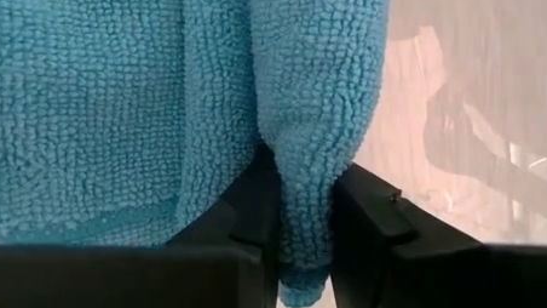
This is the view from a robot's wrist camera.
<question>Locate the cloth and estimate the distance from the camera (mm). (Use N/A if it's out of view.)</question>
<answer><304, 233>, 83 mm</answer>
